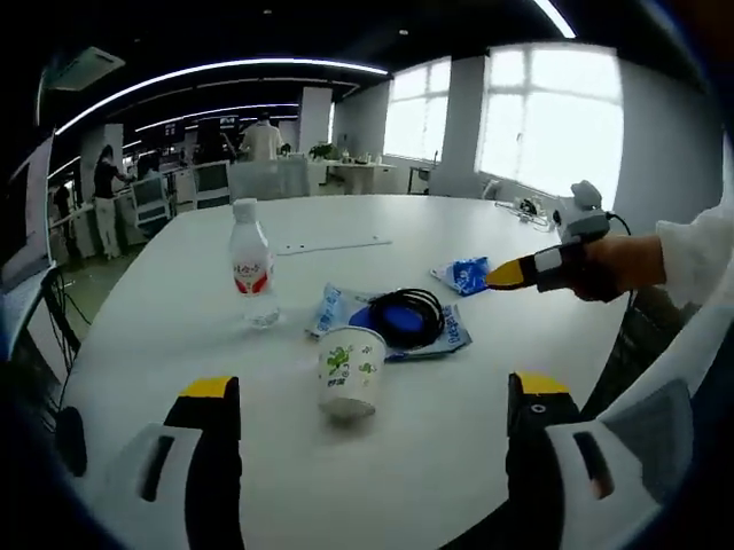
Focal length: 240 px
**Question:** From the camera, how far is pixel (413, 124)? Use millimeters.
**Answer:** I'd estimate 3523 millimeters.

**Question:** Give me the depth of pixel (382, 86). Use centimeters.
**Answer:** I'd estimate 403.4 centimeters.

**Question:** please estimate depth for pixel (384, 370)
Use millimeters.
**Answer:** About 274 millimeters.

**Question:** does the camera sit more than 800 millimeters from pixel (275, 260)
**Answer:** No.

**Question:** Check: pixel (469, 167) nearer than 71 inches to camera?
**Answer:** No.

